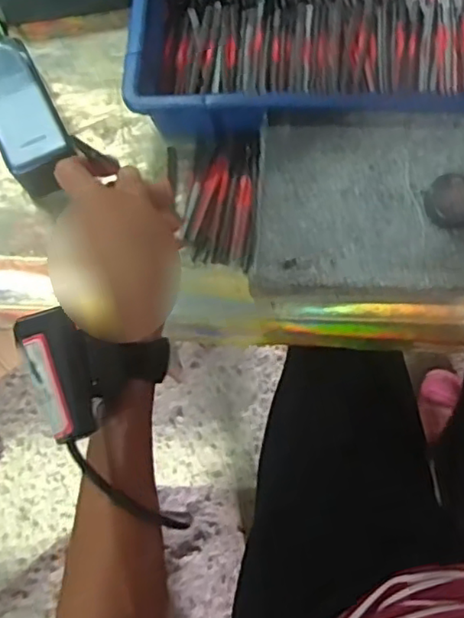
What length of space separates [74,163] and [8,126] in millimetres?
146

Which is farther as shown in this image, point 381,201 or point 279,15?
point 279,15

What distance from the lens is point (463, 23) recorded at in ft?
1.612

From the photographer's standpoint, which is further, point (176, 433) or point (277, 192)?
point (176, 433)

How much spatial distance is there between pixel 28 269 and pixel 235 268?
0.173 m

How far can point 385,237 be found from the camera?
446 mm

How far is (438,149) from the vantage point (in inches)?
17.95

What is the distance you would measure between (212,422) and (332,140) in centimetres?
63.5

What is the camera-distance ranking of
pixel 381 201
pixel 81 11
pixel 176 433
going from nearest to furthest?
pixel 381 201, pixel 81 11, pixel 176 433

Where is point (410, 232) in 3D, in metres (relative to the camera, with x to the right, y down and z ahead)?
(0.137, -0.059, 0.445)

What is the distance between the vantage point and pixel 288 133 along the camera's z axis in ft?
1.533

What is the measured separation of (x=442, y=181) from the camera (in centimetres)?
42.8

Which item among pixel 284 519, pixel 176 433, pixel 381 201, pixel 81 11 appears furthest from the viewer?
pixel 176 433

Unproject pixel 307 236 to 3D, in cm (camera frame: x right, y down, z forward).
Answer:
(5.8, -5.7, 45.0)

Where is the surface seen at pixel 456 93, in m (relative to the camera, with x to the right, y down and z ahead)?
(0.195, -0.187, 0.486)

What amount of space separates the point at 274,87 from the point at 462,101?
16.1cm

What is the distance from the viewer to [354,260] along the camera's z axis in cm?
44.4

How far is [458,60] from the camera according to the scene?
1.608 feet

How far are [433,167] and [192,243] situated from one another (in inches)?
8.09

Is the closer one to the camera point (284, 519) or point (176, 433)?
point (284, 519)

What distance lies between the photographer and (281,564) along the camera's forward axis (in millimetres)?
486

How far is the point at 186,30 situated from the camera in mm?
525

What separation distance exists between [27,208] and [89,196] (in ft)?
0.565
